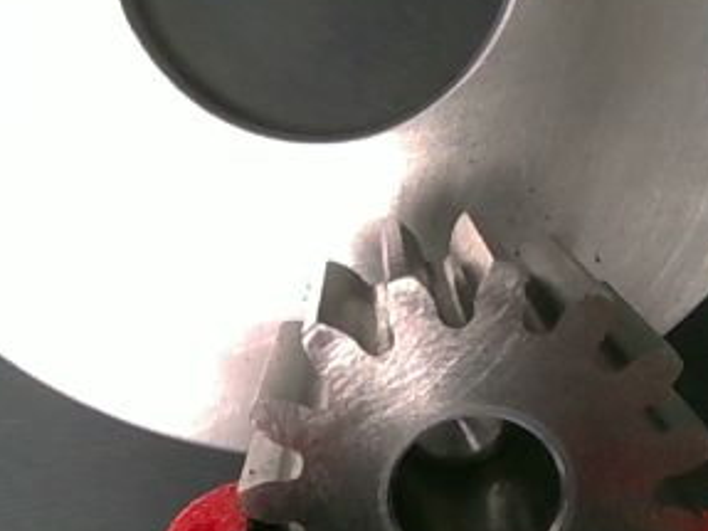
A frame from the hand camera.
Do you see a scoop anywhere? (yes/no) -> No.
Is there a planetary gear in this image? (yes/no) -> Yes.
